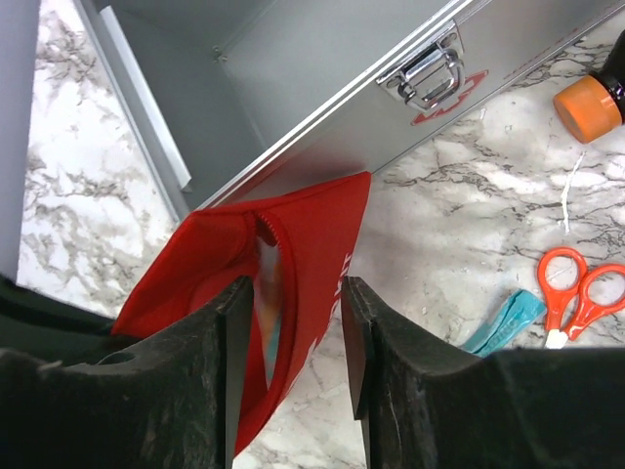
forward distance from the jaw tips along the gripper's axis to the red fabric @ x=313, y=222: 2.8 cm
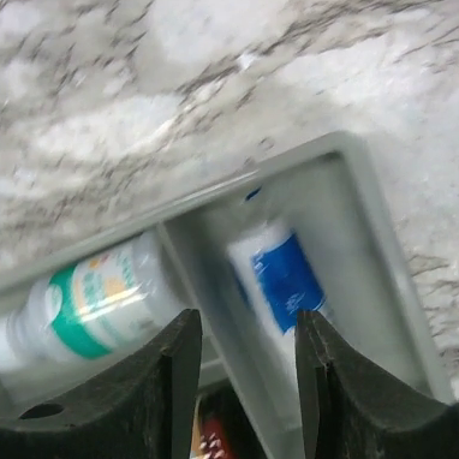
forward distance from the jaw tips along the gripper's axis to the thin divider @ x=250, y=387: 1.6 cm
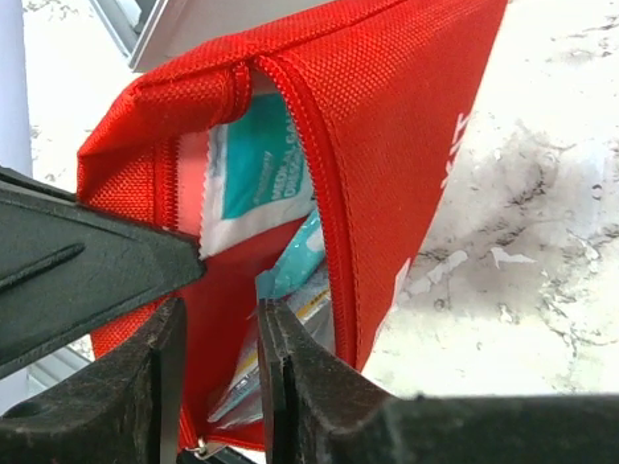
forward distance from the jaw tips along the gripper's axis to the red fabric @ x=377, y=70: 2.5 cm
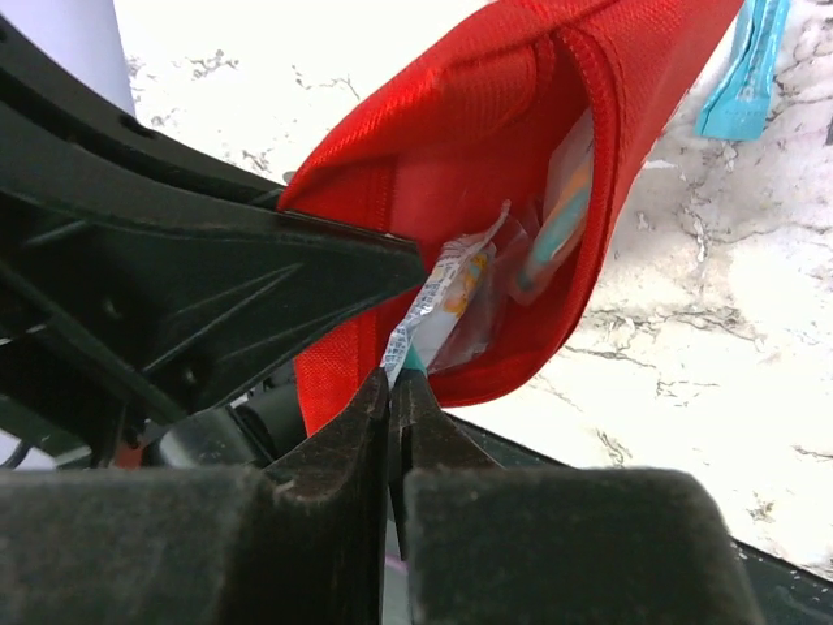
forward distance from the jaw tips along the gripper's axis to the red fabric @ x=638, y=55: 2.3 cm
